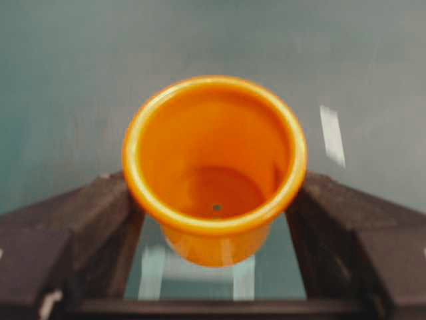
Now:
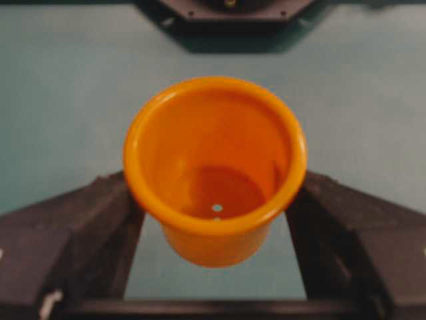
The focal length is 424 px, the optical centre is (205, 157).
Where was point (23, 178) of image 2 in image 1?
[55, 26]
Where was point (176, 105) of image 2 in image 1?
moved
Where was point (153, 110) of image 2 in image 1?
moved
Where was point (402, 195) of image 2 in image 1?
[350, 37]
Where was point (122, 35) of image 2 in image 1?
out of view
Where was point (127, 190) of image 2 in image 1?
on the gripper
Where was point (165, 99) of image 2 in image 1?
moved
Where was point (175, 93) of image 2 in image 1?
moved
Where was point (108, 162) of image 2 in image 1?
[122, 14]
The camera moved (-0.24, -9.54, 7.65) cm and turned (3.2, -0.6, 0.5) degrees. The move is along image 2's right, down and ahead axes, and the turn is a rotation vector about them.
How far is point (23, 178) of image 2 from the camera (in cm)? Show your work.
Same point in image 1: (55, 26)
Lens distortion: small
Corrected for the turn = (55, 26) rotated by (-3.2, 0.6, -0.5) degrees = (61, 53)
Shift in y = 53 - 178 = -125 px
Pixels from centre = 53 - 157 = -104 px
Depth = (focal length * move down - pixels from centre * move ahead) / shift = (424 * (-9.54) - (-104) * 7.65) / (-125) = (-4044.96 - (-795.6)) / (-125) = -3249.36 / (-125) = 26.0 cm
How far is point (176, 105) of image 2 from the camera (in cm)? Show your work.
Same point in image 1: it moved, so can't triangulate
Estimated depth ~ 13.7 cm
